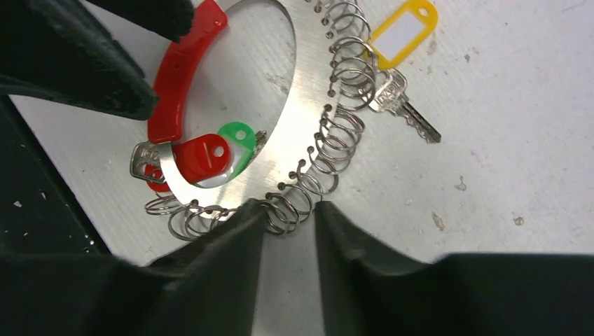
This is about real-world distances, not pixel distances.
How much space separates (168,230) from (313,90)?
10.9 centimetres

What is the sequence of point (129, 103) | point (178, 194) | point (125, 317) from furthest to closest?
point (178, 194) → point (129, 103) → point (125, 317)

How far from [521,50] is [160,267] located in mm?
206

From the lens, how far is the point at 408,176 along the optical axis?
16.5 cm

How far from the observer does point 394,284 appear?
0.147 ft

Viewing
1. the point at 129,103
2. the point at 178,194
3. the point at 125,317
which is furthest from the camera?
the point at 178,194

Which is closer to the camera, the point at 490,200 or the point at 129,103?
the point at 129,103

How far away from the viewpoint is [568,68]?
6.61 inches

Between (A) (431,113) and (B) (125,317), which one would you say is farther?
(A) (431,113)

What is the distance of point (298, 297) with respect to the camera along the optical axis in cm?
16.2

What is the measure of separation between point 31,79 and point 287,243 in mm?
126

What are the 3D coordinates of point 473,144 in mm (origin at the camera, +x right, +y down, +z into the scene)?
(98, -13, 166)

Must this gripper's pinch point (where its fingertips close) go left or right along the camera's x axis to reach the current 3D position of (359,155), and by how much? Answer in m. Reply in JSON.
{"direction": "right", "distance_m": 0.038}

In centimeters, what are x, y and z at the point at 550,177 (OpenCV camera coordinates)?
(14.1, 0.5, 16.5)

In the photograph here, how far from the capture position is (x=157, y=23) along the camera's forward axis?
10.2 cm

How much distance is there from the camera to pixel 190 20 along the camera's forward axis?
0.103 m

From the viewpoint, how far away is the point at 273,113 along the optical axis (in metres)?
0.167

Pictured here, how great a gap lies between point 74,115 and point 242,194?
10.3 cm

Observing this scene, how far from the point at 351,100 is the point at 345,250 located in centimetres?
10.4

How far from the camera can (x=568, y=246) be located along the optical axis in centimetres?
16.4

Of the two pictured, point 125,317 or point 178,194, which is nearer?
point 125,317

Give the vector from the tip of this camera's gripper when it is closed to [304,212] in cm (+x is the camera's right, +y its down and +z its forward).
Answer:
(0.8, 0.6, 1.5)

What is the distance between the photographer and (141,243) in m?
0.163

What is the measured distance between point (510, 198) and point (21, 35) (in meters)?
0.207

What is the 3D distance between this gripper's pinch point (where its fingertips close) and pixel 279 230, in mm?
22

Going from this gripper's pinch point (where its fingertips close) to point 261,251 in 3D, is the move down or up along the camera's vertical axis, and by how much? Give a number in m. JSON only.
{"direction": "down", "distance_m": 0.027}

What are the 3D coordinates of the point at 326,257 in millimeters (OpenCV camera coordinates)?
(13, 37, 124)
